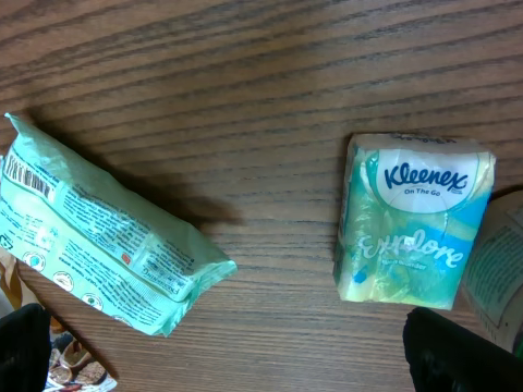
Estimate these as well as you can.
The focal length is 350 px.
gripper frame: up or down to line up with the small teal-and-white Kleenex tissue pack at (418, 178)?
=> up
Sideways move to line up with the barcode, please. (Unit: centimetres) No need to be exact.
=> left: 10 centimeters
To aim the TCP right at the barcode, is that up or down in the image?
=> up
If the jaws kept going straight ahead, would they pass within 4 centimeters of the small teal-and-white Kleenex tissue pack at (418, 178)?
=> nope
